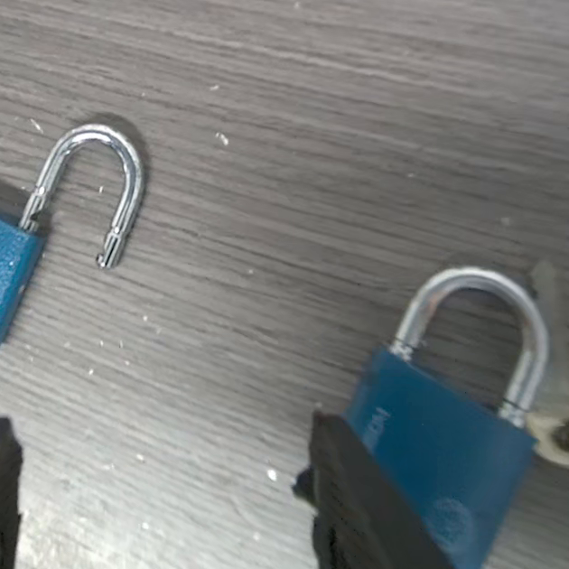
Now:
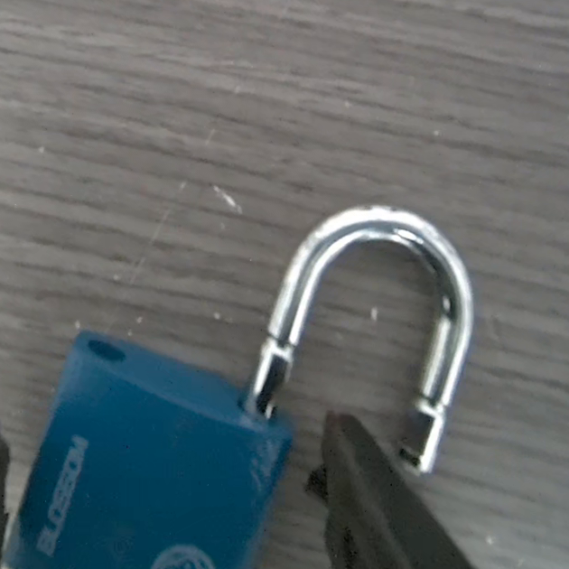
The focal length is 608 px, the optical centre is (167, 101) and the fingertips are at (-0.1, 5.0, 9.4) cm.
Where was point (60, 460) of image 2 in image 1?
out of view
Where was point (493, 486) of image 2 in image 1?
[149, 287]
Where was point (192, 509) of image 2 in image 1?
out of view
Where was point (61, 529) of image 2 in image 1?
out of view
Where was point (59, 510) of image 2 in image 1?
out of view
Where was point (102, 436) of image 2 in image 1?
out of view
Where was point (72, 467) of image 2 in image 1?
out of view
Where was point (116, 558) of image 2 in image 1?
out of view
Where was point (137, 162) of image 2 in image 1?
out of view
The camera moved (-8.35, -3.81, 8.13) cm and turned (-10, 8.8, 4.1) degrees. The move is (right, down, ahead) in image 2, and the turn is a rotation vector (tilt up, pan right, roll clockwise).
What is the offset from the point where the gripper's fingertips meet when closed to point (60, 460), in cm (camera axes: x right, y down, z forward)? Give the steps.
In image 1: out of view, so can't triangulate
Depth ≈ 9.4 cm
Right of the camera ≈ -1.6 cm
Down from the camera ≈ 5.2 cm
Offset = (right, down, depth) − fingertips = (-1.6, 5.2, 9.4) − (-0.1, 5.0, 9.4) = (-1.5, 0.2, 0.0) cm
Would closing now pinch that exact spot? yes
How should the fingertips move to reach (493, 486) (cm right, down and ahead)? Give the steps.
In image 1: (149, 287)
Lens distortion: small
With the camera's turn undone = (149, 287) rotated by (10, -8.8, -4.1) degrees = (66, 182)
Disparity in x = 66 − 493 = -427 px
Pixels from centre = 66 − 167 = -101 px
Depth = (focal length × move right − pixels from centre × move ahead) / disparity = (608 × (-8.35) − (-101) × 8.13) / (-427) = (-5076.8 − (-821.13)) / (-427) = -4255.67 / (-427) = 10.0 cm
Right of the camera ≈ 5.4 cm
Down from the camera ≈ 5.9 cm
Offset = (right, down, depth) − fingertips = (5.4, 5.9, 10.0) − (-0.1, 5.0, 9.4) = (5.5, 0.9, 0.6) cm
Would closing now pinch that exact spot? no
